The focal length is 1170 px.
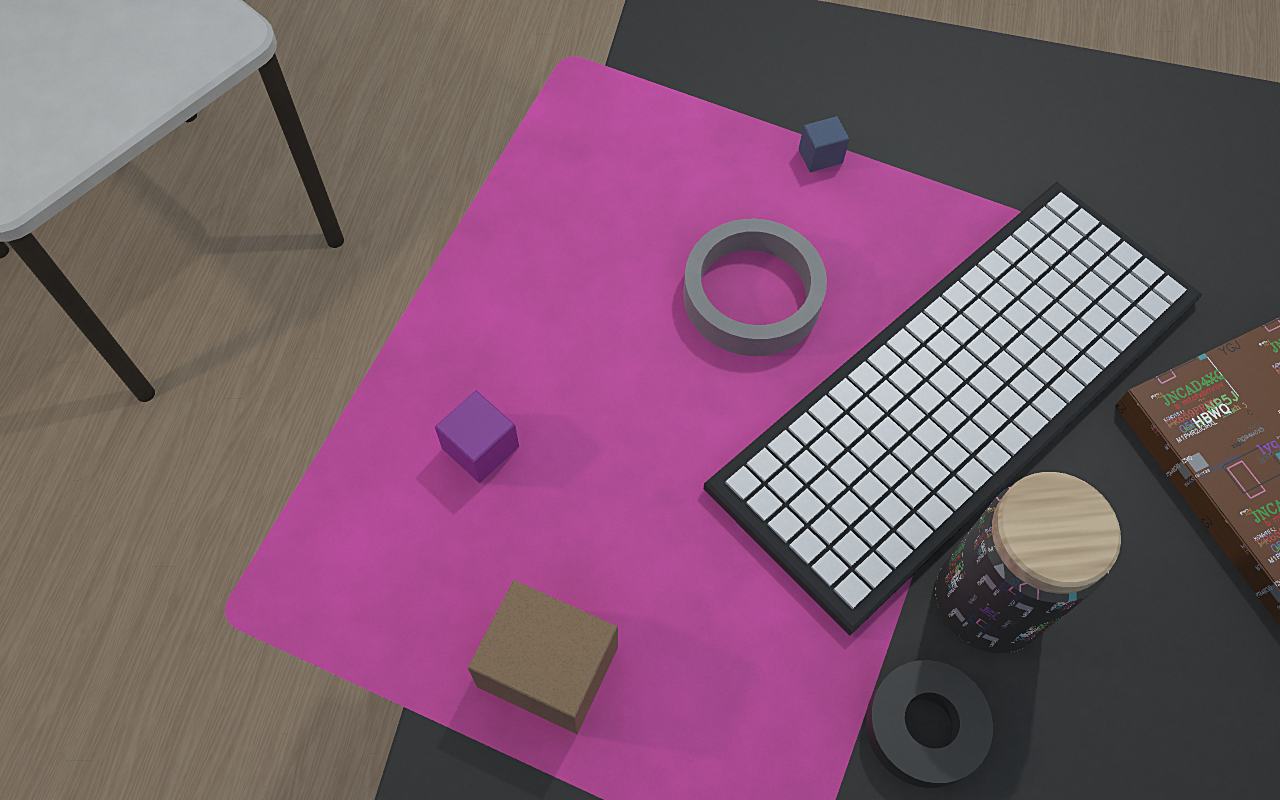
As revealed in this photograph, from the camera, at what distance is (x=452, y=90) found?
6.730 feet

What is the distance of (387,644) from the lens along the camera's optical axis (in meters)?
0.710

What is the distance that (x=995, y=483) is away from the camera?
0.749m

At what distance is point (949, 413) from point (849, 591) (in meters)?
0.143

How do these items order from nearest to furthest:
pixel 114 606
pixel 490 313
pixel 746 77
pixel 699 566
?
1. pixel 699 566
2. pixel 490 313
3. pixel 746 77
4. pixel 114 606

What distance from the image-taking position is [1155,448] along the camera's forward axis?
2.520ft

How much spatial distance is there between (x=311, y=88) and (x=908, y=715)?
5.593ft

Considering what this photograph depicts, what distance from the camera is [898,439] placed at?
29.84 inches

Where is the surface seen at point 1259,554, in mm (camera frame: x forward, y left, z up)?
(720, -382, -95)

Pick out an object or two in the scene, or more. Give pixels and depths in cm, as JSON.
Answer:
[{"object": "cube", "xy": [477, 436], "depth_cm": 73.3}, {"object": "block", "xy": [823, 144], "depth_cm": 84.8}]

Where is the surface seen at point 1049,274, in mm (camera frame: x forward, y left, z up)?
(816, -286, 88)

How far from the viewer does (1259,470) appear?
2.446 ft

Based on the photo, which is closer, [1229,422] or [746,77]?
[1229,422]

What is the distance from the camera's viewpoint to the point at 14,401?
1770 mm

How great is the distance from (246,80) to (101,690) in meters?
1.066

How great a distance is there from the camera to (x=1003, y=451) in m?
0.755

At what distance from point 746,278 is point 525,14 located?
1.469 m

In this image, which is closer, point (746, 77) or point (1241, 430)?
point (1241, 430)
